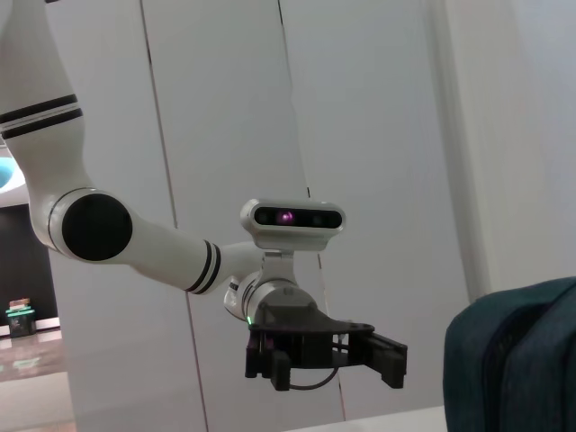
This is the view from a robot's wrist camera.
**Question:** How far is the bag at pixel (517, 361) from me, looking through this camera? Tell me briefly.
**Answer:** The bag at pixel (517, 361) is at a depth of 341 mm.

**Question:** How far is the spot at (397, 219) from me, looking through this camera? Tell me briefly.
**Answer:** The spot at (397, 219) is at a depth of 1476 mm.

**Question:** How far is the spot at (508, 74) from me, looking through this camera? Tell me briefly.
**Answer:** The spot at (508, 74) is at a depth of 1093 mm.

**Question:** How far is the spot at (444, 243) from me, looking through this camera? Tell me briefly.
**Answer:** The spot at (444, 243) is at a depth of 1456 mm.

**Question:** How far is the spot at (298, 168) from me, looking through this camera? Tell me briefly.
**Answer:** The spot at (298, 168) is at a depth of 1555 mm.

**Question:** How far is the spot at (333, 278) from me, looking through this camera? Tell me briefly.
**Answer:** The spot at (333, 278) is at a depth of 1525 mm.

